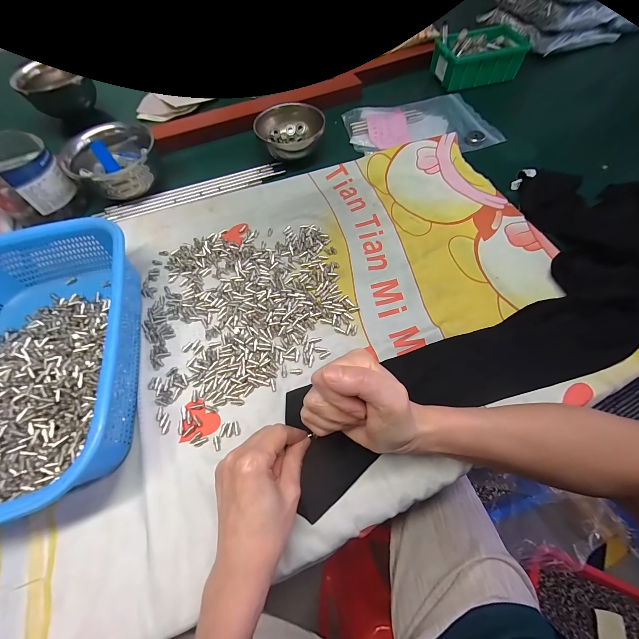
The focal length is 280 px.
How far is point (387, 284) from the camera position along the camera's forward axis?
34.4cm

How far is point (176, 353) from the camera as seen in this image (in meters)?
0.318

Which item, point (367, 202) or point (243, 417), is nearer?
point (243, 417)

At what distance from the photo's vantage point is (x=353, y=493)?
244mm

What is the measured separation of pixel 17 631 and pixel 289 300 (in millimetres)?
345

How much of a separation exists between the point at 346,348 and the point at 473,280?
17.3 cm

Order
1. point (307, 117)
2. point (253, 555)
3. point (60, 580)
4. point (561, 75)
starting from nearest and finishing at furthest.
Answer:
point (253, 555) → point (60, 580) → point (307, 117) → point (561, 75)

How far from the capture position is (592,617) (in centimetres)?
67.7

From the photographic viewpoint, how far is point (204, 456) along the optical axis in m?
0.267

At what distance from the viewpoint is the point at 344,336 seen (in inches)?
12.44

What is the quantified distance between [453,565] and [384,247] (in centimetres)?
42.9

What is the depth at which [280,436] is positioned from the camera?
0.230 m

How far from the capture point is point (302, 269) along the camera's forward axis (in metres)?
0.357

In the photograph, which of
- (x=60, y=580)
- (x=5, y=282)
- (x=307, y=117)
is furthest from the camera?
(x=307, y=117)

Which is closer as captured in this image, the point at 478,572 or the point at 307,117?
the point at 478,572

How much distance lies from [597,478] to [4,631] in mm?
457

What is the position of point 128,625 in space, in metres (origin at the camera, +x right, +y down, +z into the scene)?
(-0.144, 0.232, 0.215)

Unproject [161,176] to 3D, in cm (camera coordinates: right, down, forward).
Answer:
(-27.7, -25.0, 49.7)

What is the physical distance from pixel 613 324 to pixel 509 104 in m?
0.442

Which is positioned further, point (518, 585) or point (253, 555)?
point (518, 585)

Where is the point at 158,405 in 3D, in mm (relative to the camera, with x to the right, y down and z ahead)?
(-163, 88, 288)

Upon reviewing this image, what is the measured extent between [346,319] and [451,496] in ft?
1.135

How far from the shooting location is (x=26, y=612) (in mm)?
221
